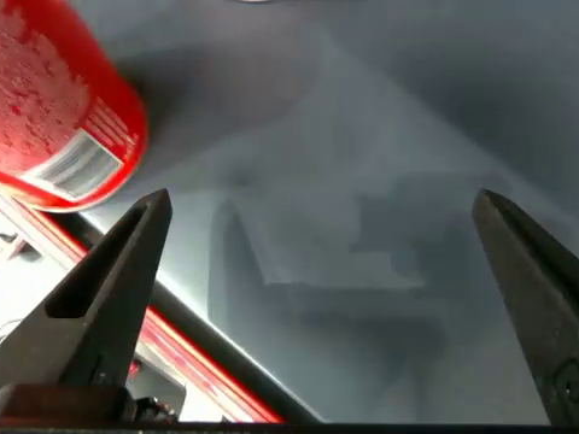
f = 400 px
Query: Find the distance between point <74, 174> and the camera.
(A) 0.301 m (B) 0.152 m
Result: B
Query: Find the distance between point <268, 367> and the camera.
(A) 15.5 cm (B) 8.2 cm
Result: A
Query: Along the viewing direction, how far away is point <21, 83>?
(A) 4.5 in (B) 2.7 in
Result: A
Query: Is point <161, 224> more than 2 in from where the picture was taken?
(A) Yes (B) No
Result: A
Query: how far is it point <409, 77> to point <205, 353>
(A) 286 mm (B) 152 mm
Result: B
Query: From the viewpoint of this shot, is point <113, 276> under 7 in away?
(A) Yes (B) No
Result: A
